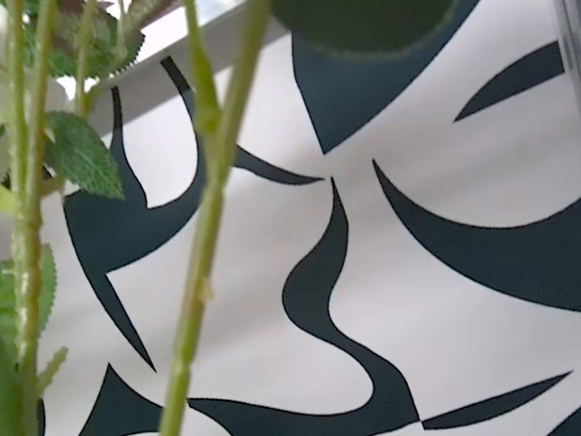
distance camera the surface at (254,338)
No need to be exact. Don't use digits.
sixteen inches
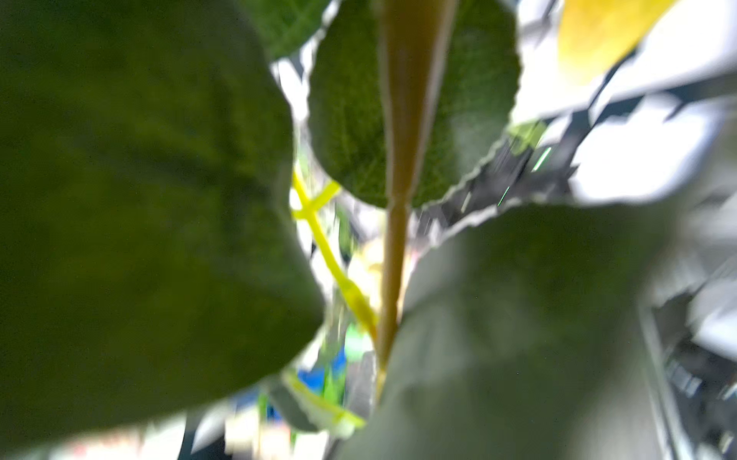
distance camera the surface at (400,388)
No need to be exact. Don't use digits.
three inches
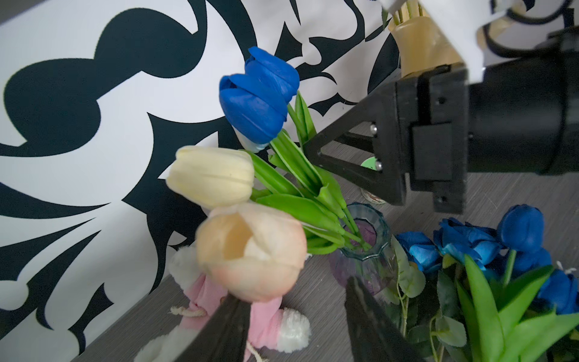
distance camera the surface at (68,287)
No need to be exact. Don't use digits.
twelve inches
